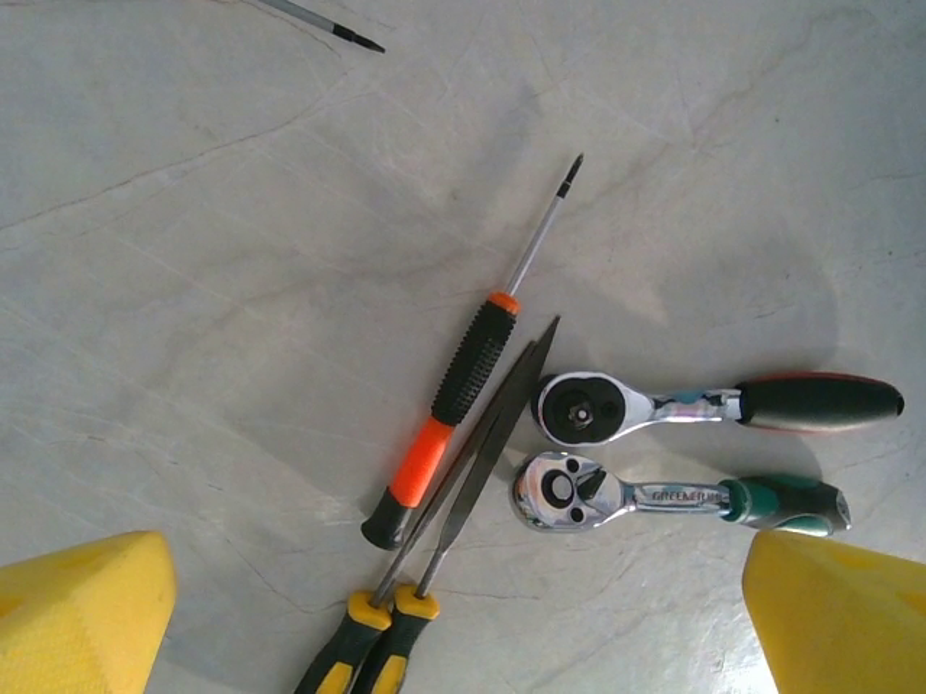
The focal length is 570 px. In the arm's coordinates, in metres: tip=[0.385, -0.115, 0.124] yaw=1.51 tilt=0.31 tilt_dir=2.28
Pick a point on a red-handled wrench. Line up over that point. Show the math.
Red-handled wrench: at (695, 405)
Where the gripper would land: (387, 382)
Error right in the image: about 0.113 m
Error up in the image: about -0.015 m
Image right, in the arm's axes = (cos(yaw), sin(yaw)) = (cos(1.51), sin(1.51)) = (0.061, 0.998)
Image up, in the arm's axes = (-sin(yaw), cos(yaw)) = (-0.998, 0.061)
Move = error right * image right + error up * image up = 0.113 * (0.061, 0.998) + (-0.015) * (-0.998, 0.061) = (0.022, 0.112) m
Goal = tip + move = (0.385, -0.115) + (0.022, 0.112) = (0.407, -0.003) m
Distance to move = sqrt(0.022^2 + 0.112^2) = 0.114 m
Lined up already (within 0.02 m)? 0.114 >= 0.02, so no
